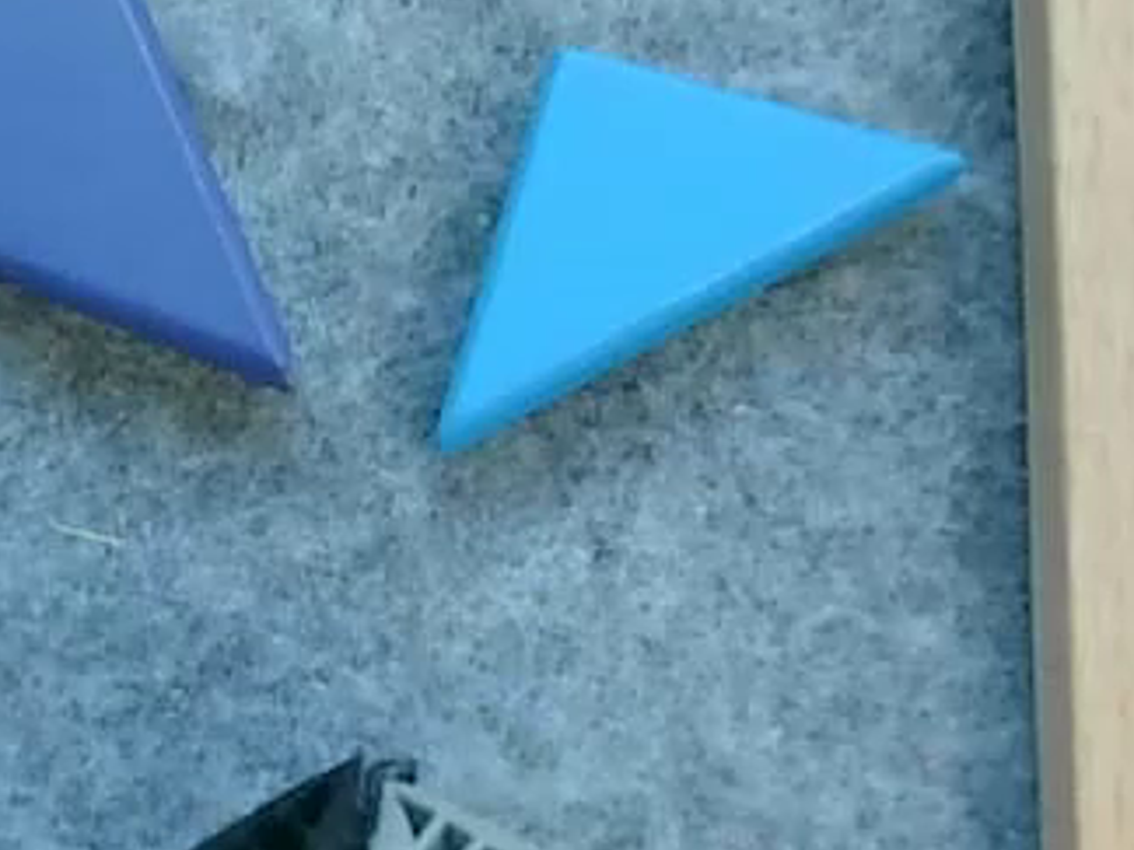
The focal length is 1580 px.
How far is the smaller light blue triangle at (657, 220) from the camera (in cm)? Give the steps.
True span ≈ 2.4 cm
Opposite edges: (569, 50), (708, 317)
Span in pixels = √((708 - 569)² + (317 - 50)²) = 301 px
Depth = focal length · true span / span in pixels = 1580 · 2.4 / 301 = 12.6 cm
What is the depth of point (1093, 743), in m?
0.122
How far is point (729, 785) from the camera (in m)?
0.131
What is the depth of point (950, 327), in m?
0.132
